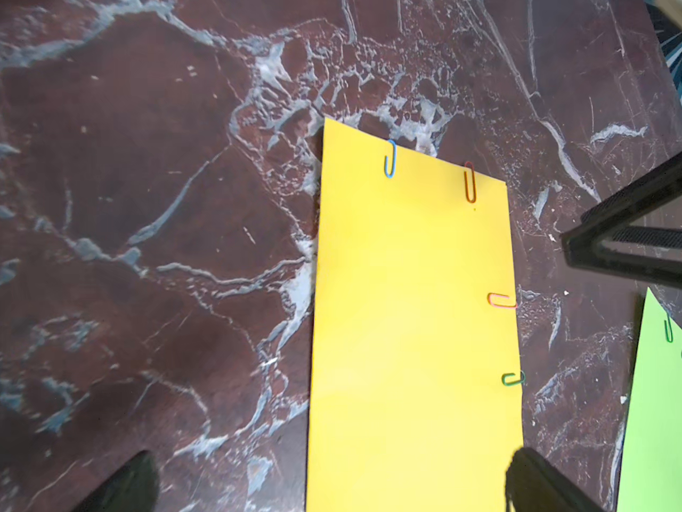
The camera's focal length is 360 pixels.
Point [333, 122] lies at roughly 194 mm from the camera.
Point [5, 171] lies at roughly 123 mm from the camera.
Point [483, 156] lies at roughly 253 mm from the camera.
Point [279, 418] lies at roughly 157 mm from the camera.
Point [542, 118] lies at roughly 297 mm from the camera.
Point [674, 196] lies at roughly 144 mm from the camera.
